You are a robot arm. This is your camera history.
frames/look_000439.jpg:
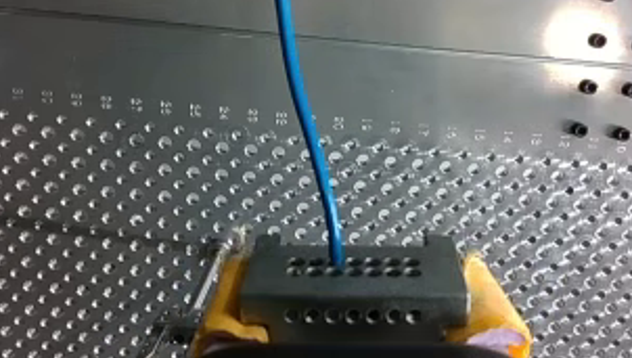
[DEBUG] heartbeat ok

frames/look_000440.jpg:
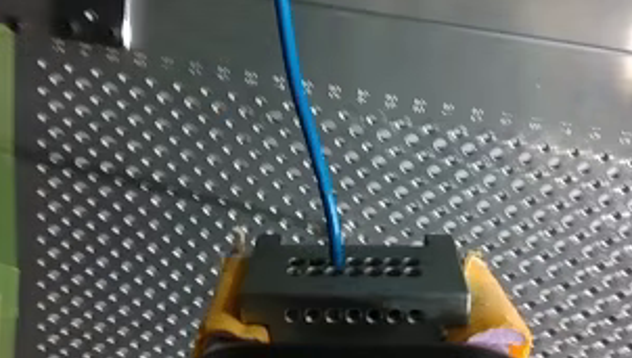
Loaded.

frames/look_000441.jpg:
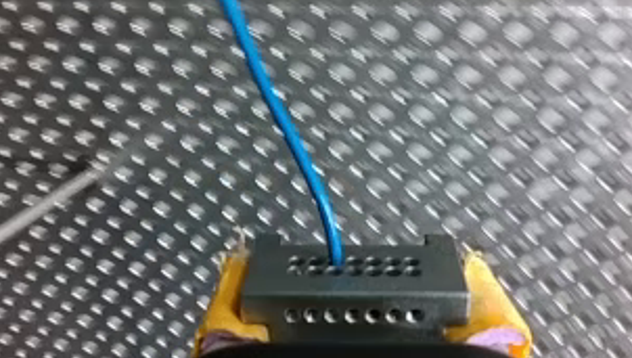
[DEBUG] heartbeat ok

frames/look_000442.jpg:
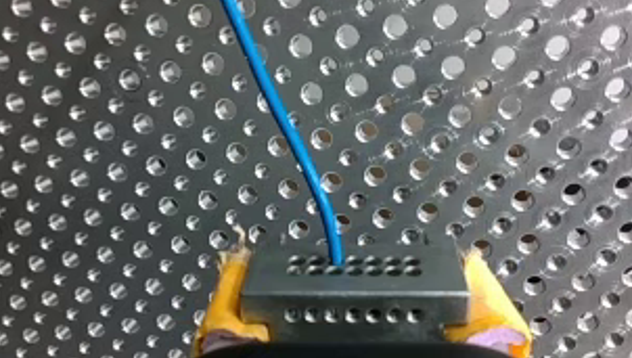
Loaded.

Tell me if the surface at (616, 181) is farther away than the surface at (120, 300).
No.
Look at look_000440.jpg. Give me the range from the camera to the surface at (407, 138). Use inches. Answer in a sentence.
The surface at (407, 138) sits about 17.4 inches away.
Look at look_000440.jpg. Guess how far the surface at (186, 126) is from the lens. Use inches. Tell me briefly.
Roughly 18.3 inches.
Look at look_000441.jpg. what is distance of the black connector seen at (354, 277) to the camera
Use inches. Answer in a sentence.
I'd say 4.6 inches.
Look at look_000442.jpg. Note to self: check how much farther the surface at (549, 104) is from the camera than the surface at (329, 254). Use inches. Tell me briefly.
4.9 inches more distance.
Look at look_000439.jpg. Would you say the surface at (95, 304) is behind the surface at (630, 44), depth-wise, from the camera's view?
Yes.
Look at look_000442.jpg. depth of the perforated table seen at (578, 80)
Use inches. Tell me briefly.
Approximately 9.6 inches.
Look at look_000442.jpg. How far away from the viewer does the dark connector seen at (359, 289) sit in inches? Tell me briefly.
Looks like 4.4 inches.
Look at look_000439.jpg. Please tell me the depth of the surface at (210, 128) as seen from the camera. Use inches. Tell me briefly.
Estimated at 17.5 inches.
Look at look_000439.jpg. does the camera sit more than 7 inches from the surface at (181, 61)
Yes.
